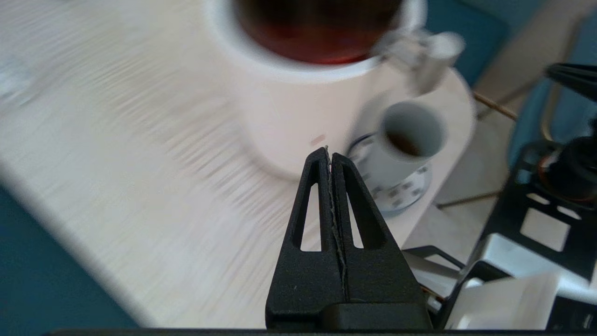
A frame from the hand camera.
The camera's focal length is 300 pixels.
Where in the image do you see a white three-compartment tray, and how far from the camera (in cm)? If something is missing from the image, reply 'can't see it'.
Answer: can't see it
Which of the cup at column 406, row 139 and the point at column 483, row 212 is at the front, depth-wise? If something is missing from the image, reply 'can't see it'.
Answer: cup at column 406, row 139
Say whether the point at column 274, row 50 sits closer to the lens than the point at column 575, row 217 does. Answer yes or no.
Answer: yes
